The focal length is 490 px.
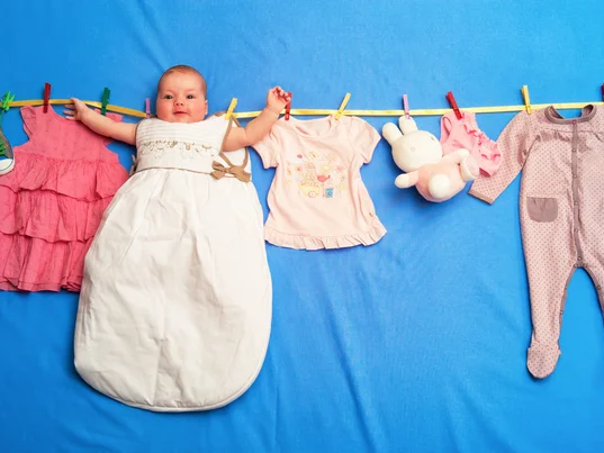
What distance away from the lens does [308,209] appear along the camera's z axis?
129cm

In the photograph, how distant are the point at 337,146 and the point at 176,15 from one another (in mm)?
621

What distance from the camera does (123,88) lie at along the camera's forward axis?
137 centimetres

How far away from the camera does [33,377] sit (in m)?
1.12

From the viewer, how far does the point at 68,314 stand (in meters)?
1.19

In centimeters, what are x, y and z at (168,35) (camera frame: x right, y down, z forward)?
(-39, -55, 140)

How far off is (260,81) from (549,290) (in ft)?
3.16

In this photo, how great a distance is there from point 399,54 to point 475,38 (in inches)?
9.1

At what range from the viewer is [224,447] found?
1086 millimetres

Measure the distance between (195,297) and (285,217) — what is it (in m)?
0.32

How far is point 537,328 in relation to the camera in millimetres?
1212

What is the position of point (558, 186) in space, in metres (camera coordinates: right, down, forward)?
(0.69, -0.11, 1.31)

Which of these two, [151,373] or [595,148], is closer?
[151,373]

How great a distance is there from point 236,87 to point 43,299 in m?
0.75

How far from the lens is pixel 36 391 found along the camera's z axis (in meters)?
1.11

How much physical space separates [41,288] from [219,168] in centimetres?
52

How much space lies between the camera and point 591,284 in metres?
1.27

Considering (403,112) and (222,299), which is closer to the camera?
(222,299)

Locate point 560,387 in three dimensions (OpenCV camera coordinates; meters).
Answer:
(0.63, 0.39, 1.18)

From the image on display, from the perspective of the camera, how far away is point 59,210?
1.24m

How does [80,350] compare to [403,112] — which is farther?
[403,112]
